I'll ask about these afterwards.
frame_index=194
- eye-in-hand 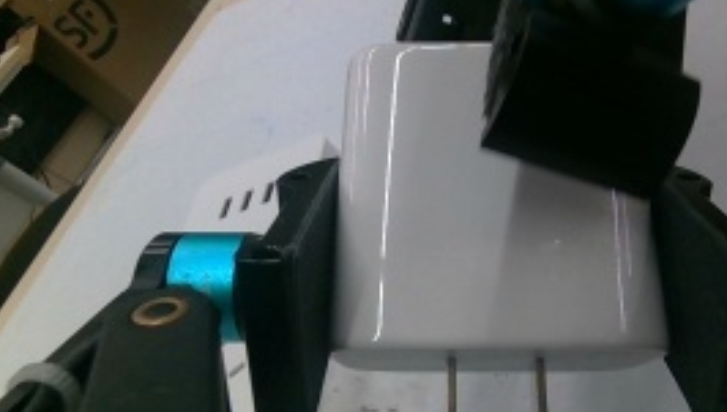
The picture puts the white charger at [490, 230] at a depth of 8.5 cm.
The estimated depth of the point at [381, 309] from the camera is 8.3 cm.
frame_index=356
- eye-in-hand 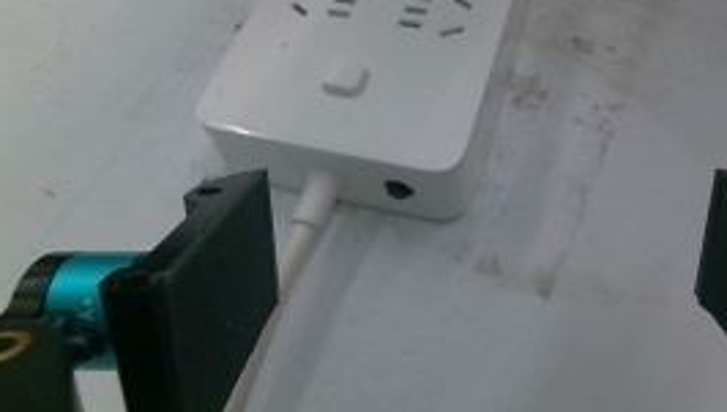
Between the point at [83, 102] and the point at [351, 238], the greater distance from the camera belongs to the point at [83, 102].
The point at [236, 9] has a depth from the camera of 25.6 cm.
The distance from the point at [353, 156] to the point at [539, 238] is 6.3 cm.
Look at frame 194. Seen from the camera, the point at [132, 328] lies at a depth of 6.9 cm.
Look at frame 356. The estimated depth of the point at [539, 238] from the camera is 18.1 cm.
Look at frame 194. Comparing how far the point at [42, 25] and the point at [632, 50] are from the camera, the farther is the point at [42, 25].
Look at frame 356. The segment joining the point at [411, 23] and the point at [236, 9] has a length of 9.5 cm.
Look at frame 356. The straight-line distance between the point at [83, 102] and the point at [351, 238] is 12.7 cm.
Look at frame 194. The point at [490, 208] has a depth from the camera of 8.6 cm.
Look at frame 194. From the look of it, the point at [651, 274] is 8.3 cm from the camera.
